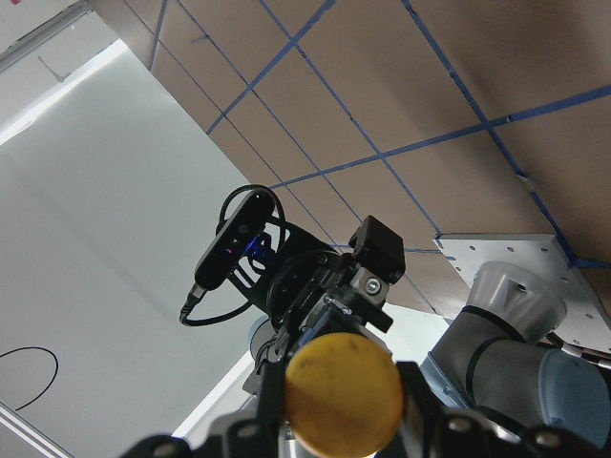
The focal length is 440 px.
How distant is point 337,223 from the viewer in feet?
3.738

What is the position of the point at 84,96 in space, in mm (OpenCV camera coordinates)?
(-1057, -637, 2106)

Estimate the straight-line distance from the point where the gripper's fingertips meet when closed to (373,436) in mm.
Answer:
30

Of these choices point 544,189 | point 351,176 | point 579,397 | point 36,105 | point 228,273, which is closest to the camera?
point 228,273

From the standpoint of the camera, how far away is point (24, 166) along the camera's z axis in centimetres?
200.7

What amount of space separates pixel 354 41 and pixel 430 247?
443 mm

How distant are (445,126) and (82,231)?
1.945 metres

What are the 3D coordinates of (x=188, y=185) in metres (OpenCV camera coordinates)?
(-0.608, -0.232, 2.285)

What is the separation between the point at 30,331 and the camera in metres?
2.003

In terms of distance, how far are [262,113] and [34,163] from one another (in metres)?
1.550

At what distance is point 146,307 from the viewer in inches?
86.46

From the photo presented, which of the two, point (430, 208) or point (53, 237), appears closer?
point (430, 208)

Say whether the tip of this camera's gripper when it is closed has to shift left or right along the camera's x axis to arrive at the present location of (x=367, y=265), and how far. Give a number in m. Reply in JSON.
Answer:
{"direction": "right", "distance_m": 0.028}

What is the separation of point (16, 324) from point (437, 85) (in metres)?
2.133

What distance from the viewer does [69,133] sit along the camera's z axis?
81.85 inches

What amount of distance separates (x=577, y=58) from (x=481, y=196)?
0.269 metres

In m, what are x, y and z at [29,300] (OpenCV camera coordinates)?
(-1.258, 0.316, 2.003)

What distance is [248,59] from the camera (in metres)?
0.848

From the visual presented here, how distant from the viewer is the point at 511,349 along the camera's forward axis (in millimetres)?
532

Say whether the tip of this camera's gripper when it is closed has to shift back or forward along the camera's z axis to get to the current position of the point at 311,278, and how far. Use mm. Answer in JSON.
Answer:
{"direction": "forward", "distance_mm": 199}

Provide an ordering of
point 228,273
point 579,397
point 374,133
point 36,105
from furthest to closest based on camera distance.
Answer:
point 36,105
point 374,133
point 579,397
point 228,273

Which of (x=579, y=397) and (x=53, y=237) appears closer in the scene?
(x=579, y=397)

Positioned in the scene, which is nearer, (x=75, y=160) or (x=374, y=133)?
(x=374, y=133)

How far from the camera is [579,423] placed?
17.23 inches

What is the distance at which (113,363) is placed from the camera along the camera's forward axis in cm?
213.3

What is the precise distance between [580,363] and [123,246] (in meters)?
2.067

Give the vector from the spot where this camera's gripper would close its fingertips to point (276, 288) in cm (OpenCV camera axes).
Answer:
(-3.7, -0.9, 20.8)
